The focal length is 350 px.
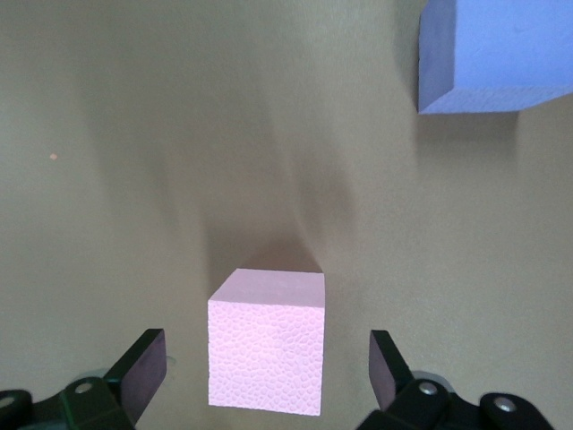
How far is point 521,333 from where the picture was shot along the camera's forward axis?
0.741 ft

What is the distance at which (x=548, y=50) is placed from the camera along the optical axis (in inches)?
5.93

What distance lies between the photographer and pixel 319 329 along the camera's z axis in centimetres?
16.4

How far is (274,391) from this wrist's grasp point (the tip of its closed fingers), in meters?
0.024

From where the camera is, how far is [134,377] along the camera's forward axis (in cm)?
12.2

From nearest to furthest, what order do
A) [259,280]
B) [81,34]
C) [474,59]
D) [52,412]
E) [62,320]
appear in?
[52,412] < [474,59] < [259,280] < [81,34] < [62,320]

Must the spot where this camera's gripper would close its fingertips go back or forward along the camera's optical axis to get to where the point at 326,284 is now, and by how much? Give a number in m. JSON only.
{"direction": "forward", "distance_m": 0.070}

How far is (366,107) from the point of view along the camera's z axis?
21.8 cm

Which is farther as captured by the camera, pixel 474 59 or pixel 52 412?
pixel 474 59

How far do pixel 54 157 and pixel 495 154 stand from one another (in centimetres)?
29.5

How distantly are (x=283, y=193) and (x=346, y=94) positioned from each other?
0.075 meters

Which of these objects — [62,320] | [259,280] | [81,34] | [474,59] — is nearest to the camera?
[474,59]

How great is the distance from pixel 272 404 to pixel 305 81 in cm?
18.6

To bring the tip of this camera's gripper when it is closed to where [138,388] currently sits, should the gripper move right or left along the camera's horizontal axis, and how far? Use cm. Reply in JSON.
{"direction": "left", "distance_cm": 4.4}

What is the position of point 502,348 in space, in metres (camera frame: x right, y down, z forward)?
(0.142, 0.086, 0.228)

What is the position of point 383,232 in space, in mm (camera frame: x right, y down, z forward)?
(62, 9, 227)

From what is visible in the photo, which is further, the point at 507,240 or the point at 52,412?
the point at 507,240

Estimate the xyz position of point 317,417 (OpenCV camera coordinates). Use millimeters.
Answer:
(20, 142, 247)

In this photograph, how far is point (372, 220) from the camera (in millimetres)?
226

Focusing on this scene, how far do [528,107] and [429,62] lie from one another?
0.204 ft

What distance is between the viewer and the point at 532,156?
0.212 meters

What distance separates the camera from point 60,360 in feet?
0.857

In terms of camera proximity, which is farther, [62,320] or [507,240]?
[62,320]

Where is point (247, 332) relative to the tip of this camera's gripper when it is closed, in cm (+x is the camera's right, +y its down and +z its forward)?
(-1.0, -0.7, 0.3)

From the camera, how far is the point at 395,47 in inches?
8.37

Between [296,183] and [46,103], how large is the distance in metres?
0.182

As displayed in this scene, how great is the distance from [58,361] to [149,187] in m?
0.154
